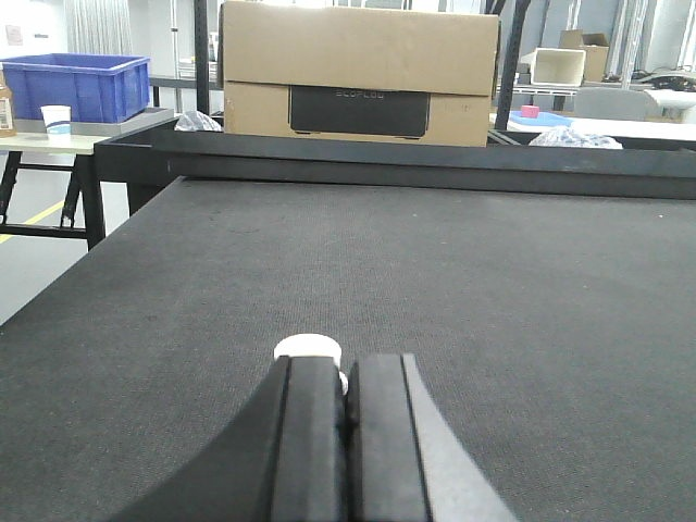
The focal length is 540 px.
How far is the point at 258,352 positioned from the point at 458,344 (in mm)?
164

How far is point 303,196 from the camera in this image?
859 mm

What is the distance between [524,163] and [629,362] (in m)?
0.550

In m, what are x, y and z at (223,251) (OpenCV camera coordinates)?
(-0.129, 0.017, 0.621)

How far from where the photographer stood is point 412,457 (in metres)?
0.078

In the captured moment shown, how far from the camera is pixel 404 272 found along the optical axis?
586 millimetres

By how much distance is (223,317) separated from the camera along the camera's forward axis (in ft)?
1.548

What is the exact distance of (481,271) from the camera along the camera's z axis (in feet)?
1.967

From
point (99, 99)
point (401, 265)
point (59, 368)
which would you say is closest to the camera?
point (59, 368)

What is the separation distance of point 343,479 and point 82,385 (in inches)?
13.80

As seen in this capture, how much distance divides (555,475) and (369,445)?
279mm

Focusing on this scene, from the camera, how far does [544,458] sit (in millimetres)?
322

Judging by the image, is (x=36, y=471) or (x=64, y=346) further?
(x=64, y=346)

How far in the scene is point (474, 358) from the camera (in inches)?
16.73

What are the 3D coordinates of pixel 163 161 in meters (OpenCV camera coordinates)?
(-0.296, -0.131, 0.929)

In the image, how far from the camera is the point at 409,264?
0.608 metres

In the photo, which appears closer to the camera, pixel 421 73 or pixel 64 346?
pixel 64 346

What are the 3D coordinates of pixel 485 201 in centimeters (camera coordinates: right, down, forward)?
(24.3, -5.8, 87.1)

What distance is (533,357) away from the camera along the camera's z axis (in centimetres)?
43.1

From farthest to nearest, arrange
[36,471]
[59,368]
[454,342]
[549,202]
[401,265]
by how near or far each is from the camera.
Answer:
[549,202], [401,265], [454,342], [59,368], [36,471]

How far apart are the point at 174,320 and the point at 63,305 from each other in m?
0.109

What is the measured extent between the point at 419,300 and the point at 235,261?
0.688ft
